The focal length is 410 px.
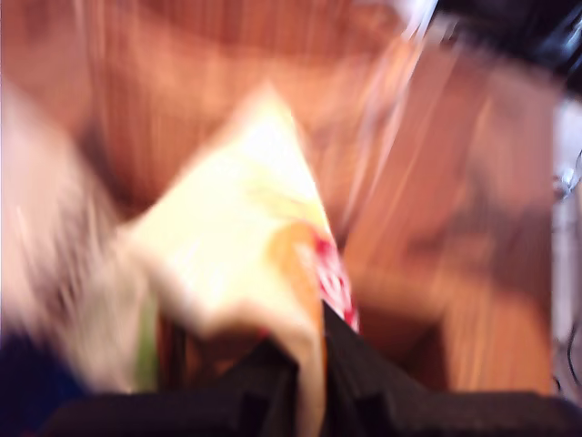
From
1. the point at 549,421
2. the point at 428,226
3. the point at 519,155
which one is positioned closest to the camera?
the point at 549,421

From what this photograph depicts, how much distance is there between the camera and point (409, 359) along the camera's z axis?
0.235m

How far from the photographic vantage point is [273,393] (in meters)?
0.079

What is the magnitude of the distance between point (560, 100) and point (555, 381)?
38.0 cm

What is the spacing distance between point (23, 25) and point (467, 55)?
505 millimetres

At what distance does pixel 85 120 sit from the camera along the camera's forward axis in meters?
0.328

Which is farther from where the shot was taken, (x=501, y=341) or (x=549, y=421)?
(x=501, y=341)

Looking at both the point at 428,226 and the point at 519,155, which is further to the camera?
the point at 519,155

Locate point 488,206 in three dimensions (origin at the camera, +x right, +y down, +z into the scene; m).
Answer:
(0.161, -0.015, 0.347)

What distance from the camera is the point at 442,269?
294mm

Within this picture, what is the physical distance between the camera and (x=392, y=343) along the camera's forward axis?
0.771ft

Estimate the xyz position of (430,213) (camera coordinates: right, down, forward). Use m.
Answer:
(0.106, -0.008, 0.328)

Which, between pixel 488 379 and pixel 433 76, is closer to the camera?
pixel 488 379

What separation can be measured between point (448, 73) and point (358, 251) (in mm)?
312

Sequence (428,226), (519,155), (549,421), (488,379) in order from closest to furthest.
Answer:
1. (549,421)
2. (488,379)
3. (428,226)
4. (519,155)

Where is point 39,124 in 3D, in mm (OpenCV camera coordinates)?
(-198, -76, 317)

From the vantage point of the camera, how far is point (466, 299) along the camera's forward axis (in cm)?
28.1

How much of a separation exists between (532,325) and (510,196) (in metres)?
0.128

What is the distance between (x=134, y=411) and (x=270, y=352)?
4.3 centimetres

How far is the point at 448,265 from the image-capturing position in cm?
29.7

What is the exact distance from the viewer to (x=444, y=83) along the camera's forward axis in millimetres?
471

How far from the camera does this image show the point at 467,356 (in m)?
0.254

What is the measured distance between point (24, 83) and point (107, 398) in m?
0.377
